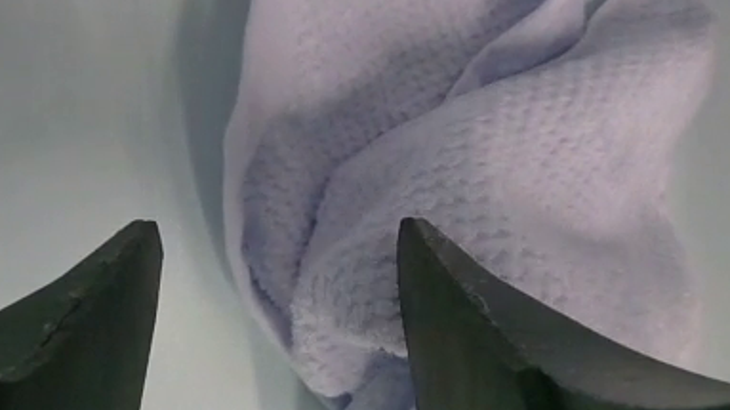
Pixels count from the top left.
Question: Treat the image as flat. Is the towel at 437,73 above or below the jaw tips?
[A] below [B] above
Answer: [B]

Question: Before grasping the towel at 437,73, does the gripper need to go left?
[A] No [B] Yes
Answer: [A]

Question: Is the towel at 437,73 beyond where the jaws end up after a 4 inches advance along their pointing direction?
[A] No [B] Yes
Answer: [A]

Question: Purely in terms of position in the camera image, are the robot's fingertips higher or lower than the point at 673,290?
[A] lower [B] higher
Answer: [B]

